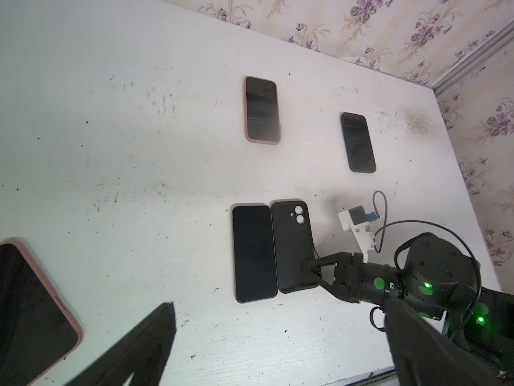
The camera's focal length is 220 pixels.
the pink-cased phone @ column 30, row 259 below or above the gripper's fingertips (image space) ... above
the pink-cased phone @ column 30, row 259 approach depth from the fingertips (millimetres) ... 148
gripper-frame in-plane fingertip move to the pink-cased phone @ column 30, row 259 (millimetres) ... left 312; down 106
